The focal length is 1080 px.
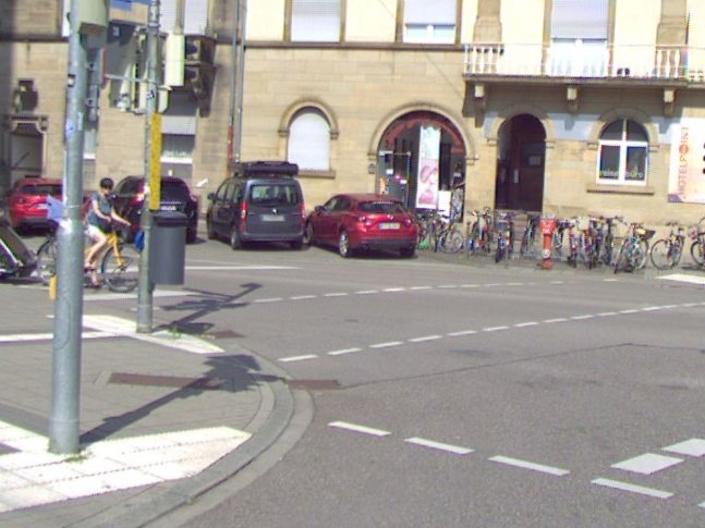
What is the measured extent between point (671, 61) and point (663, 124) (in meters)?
1.80

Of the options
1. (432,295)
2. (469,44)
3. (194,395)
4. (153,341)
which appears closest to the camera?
(194,395)

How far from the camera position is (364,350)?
11215mm

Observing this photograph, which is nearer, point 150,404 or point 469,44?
point 150,404

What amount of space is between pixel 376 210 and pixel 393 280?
630cm

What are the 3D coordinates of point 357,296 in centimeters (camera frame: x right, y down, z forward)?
(8, 47, 1627)

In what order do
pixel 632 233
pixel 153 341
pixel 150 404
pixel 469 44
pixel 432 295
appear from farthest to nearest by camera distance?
1. pixel 469 44
2. pixel 632 233
3. pixel 432 295
4. pixel 153 341
5. pixel 150 404

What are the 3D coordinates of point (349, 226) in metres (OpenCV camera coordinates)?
(-0.08, -0.84, 25.43)

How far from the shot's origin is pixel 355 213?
83.1 ft

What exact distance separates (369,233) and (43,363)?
16220 mm

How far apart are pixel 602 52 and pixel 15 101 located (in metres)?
18.9

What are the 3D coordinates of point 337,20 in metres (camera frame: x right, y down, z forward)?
(-0.44, -7.01, 32.06)

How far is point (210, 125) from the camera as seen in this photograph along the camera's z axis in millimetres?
33136

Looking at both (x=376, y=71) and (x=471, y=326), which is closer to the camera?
(x=471, y=326)

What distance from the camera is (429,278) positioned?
2004 centimetres

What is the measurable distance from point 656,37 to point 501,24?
4233 mm

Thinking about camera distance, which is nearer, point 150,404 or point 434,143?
point 150,404

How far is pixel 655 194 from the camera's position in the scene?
29.5 meters

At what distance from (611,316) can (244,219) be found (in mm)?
12826

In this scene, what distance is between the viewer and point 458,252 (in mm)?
26724

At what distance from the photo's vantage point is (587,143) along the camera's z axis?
1178 inches

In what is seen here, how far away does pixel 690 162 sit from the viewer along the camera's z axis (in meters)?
29.1

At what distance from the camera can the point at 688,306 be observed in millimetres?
16391
